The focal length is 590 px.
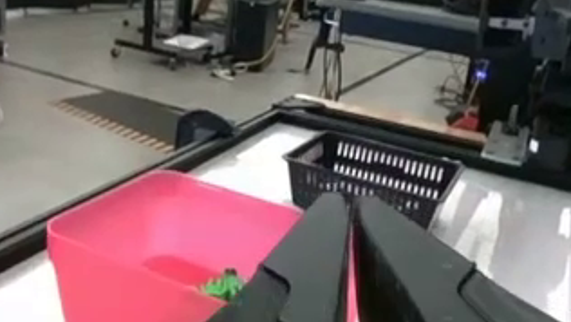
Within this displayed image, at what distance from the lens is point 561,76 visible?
66.2cm

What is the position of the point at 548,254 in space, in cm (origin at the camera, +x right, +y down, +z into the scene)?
(24.4, 8.6, 54.4)

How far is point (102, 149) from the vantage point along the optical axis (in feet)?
9.395

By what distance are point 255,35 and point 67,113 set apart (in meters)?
1.766

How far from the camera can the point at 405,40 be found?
1.093 meters

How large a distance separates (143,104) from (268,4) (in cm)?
146.4

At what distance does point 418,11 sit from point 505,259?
67.9 cm

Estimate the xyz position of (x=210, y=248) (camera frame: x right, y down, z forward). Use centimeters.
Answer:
(-5.7, 6.7, 45.8)

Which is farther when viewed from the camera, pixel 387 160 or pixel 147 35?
pixel 147 35

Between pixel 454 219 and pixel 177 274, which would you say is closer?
pixel 177 274

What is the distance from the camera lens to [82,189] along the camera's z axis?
2.456 m

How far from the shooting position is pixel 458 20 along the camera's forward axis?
40.79 inches

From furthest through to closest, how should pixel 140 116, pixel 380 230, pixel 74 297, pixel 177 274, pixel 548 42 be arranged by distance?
pixel 140 116, pixel 548 42, pixel 177 274, pixel 74 297, pixel 380 230

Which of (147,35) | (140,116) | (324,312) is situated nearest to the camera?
(324,312)

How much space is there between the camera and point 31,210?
2.255m

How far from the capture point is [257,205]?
434 mm

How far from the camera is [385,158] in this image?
0.625 metres

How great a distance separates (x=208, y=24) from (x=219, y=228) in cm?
492.5

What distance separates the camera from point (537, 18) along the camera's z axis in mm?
524

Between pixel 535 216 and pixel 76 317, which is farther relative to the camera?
pixel 535 216

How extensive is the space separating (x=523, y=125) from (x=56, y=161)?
2.298 m

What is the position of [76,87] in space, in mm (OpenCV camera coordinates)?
(-1334, -472, 3746)

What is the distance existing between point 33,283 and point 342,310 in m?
0.407
